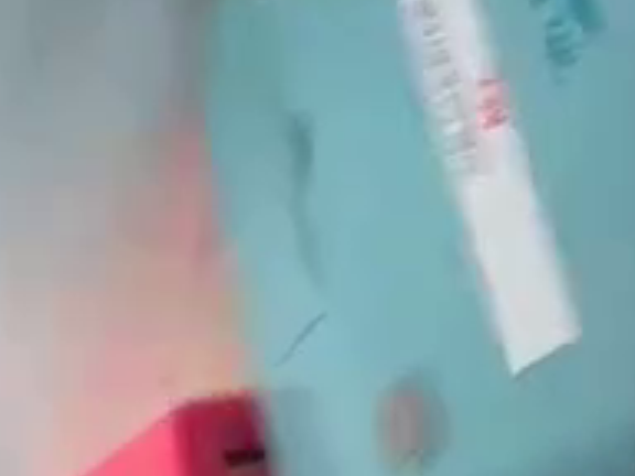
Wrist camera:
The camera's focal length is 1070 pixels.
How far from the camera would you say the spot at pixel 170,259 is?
It's 256 mm away.
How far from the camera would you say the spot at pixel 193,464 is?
It's 200 mm away.
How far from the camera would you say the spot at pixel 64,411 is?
It's 288 mm away.
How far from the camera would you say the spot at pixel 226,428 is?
It's 202 mm away.
